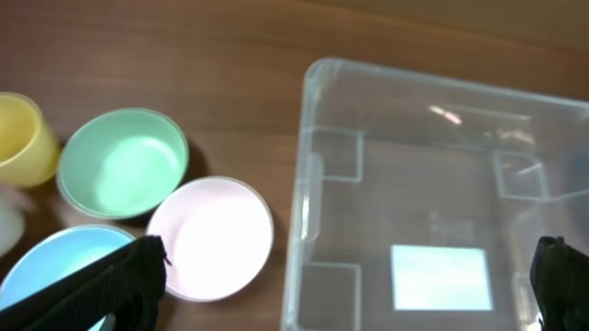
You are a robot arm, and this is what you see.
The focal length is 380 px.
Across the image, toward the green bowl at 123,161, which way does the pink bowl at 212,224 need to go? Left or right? left
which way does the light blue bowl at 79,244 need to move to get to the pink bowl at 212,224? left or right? right
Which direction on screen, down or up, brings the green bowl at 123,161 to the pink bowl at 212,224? down
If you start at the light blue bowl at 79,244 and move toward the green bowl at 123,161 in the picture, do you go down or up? up
